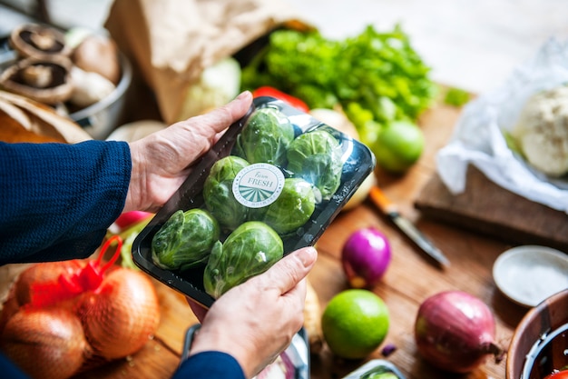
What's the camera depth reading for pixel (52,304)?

Approx. 72.3 cm

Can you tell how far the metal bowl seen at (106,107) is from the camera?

Approx. 94.4 cm

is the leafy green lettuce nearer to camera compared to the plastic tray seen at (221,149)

No

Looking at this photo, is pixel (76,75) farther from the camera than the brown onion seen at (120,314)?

Yes

